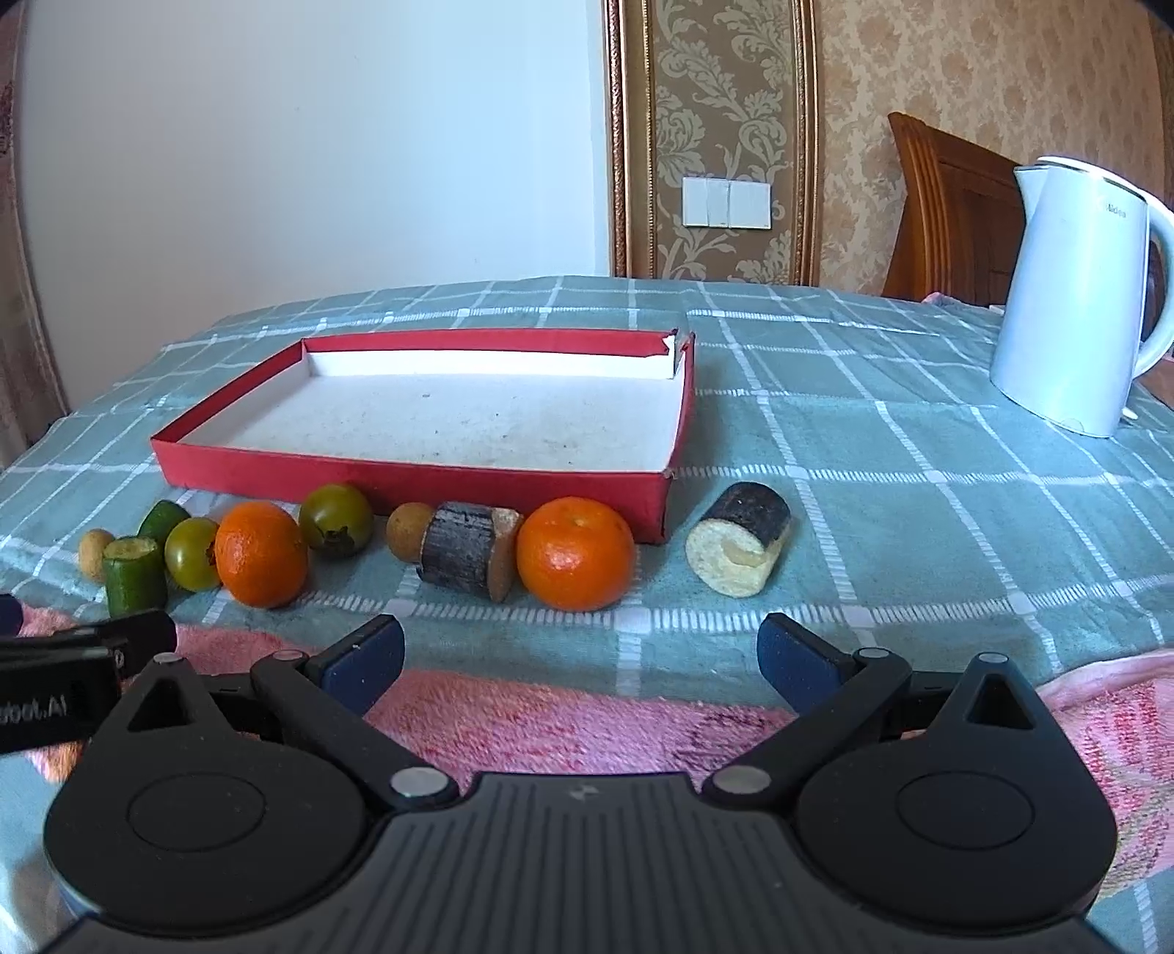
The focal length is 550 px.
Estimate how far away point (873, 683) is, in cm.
7.6
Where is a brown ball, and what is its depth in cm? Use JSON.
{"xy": [409, 521], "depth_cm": 21.9}
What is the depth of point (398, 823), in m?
0.048
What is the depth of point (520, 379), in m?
0.388
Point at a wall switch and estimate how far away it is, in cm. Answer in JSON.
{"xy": [748, 197], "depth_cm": 86.0}
